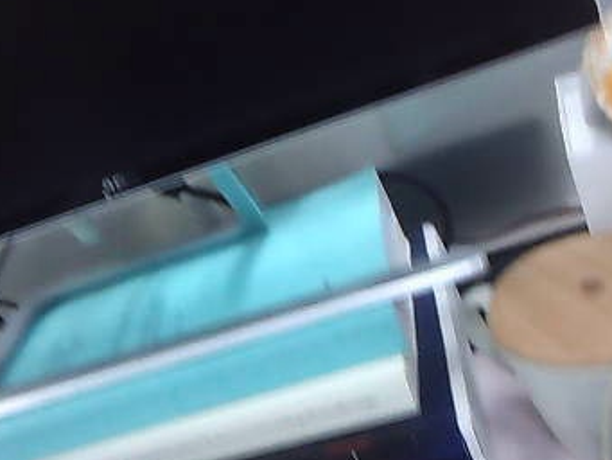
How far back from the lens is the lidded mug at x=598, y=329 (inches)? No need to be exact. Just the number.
15
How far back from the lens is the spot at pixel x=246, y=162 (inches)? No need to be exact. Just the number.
25
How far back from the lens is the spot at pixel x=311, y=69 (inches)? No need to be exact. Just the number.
17
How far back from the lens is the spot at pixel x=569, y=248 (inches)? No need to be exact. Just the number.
17
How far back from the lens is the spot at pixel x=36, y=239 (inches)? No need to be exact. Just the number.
25
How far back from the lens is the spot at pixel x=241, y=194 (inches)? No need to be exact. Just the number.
20
